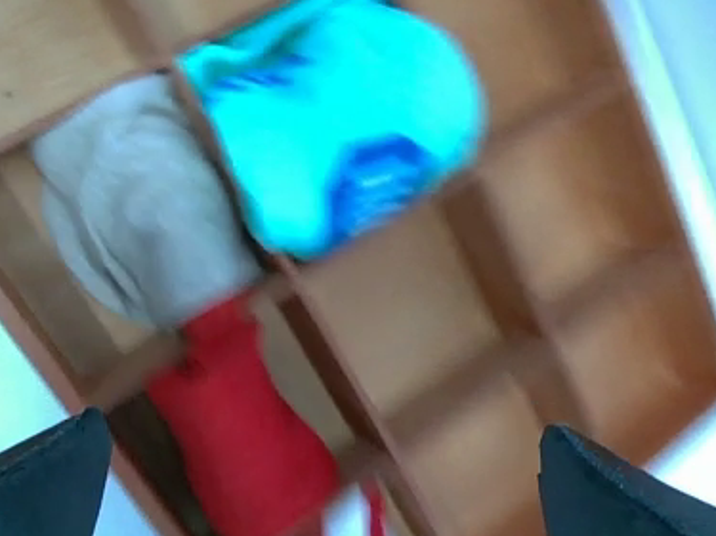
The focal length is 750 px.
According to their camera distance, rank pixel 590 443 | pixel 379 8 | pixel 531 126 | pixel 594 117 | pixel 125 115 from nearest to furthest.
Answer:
pixel 590 443
pixel 125 115
pixel 379 8
pixel 531 126
pixel 594 117

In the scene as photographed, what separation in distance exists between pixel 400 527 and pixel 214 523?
0.099 metres

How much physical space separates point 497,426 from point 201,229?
0.180m

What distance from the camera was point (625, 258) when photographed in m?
0.361

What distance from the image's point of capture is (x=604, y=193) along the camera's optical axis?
36.6 cm

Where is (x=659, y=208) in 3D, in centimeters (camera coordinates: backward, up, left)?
(-34.0, 2.6, -13.5)

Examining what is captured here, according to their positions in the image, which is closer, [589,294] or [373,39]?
[373,39]

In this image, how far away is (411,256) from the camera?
1.083 ft

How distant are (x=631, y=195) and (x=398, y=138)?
15.3cm

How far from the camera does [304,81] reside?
0.796ft

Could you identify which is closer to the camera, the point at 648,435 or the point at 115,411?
the point at 115,411

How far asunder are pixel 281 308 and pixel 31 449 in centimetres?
17.8

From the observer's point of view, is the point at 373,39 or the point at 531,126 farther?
the point at 531,126

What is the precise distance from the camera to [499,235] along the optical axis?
306 mm

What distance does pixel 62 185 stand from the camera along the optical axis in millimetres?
255

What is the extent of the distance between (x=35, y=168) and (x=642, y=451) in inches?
11.62

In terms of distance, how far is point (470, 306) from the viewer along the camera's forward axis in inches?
13.54

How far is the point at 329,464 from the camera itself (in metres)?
0.277

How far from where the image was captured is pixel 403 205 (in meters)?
0.272

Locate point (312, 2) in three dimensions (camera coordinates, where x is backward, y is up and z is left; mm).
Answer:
(-263, 89, 16)

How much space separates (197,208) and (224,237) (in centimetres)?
1.3

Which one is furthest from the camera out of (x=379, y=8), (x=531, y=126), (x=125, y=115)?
(x=531, y=126)

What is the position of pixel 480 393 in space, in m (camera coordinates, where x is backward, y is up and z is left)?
(-0.325, -0.055, -0.054)
